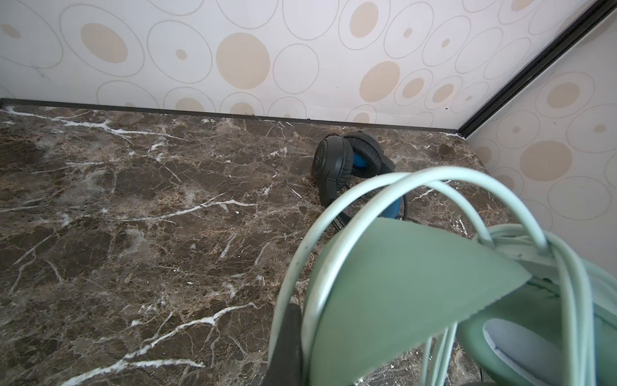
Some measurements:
Next, the distance between the wall at [300, 67] and the black headphones at [336, 160].
0.232 m

Depth of the wall at [300, 67] from the viewer?
0.470 m

Depth to pixel [320, 322], please.
0.071 m

Note to self: check how much farther the black headphones at [336, 160] is from the camera than pixel [264, 322].
0.070 m

Camera-wise, pixel [428, 112] or pixel [395, 61], which is closer?
Pixel [395, 61]

Distance of pixel [344, 206] from the lens?
0.102 m

